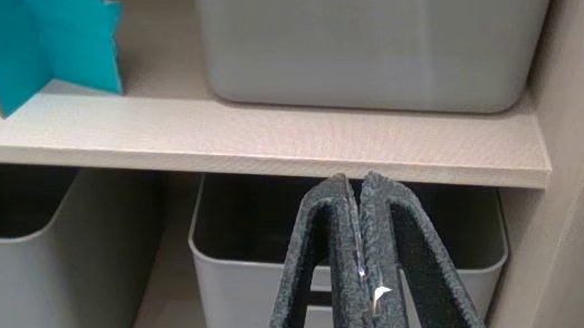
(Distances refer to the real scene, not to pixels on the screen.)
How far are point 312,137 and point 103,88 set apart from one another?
0.17 meters

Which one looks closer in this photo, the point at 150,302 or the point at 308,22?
the point at 308,22

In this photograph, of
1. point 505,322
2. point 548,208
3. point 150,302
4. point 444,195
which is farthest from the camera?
point 150,302

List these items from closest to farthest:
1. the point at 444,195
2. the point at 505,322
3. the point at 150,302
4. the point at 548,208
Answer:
the point at 548,208
the point at 505,322
the point at 444,195
the point at 150,302

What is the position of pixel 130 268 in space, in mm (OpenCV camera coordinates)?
(-183, 120, 825)

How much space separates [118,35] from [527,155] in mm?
347

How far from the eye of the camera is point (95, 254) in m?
0.70

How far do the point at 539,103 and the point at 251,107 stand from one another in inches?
8.14

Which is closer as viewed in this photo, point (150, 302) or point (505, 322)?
point (505, 322)

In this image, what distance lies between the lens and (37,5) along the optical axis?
0.53m

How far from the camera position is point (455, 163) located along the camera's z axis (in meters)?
0.49

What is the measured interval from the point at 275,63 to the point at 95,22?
13.0 cm

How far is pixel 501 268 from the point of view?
58.7cm

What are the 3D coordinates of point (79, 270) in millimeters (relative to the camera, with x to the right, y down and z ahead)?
(-194, 99, 667)

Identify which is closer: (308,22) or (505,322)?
(308,22)

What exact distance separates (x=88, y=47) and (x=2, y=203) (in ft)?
1.57

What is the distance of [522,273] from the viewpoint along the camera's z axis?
0.54m

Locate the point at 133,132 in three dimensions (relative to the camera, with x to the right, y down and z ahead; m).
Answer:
(-0.112, -0.022, 0.523)

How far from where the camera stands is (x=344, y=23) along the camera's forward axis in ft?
1.60

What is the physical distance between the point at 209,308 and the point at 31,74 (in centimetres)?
23.5

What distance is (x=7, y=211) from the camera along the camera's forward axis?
93.7 cm

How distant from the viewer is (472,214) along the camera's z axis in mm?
650

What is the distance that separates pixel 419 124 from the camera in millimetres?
524
